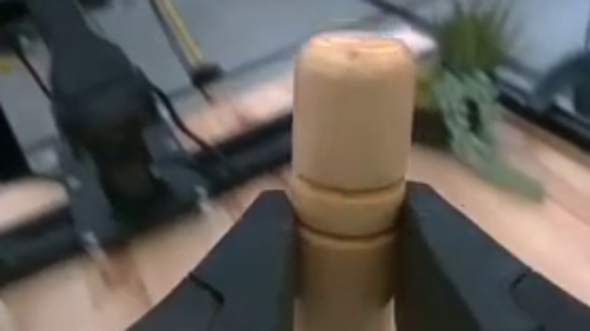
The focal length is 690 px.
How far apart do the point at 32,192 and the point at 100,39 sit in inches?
8.82

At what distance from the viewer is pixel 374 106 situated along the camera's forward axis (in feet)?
0.31

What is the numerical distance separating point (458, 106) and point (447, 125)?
0.02 m

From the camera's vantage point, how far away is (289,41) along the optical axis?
3.10m

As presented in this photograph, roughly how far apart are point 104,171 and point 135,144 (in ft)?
0.13

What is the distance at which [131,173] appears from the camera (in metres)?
0.63

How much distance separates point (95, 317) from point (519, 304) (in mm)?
536

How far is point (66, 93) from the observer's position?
22.27 inches

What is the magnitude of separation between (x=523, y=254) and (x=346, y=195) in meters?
0.46

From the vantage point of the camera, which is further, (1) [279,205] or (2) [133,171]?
(2) [133,171]

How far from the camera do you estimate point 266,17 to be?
337.7 cm

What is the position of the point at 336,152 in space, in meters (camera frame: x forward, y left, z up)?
(0.096, -0.006, 0.002)

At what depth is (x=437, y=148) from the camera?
0.65m

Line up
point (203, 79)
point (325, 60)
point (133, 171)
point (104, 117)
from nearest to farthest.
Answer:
point (325, 60) < point (104, 117) < point (133, 171) < point (203, 79)

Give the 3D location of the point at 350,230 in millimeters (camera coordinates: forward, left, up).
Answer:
(99, -8, -9)

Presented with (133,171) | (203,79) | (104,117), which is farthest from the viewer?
(203,79)

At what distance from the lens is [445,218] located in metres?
0.09

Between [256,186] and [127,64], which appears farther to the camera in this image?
[256,186]

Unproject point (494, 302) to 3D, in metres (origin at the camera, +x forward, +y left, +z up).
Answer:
(0.071, -0.020, -0.014)

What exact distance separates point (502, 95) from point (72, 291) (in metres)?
0.45

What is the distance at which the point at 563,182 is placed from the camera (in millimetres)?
581

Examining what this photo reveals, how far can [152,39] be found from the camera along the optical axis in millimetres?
3397
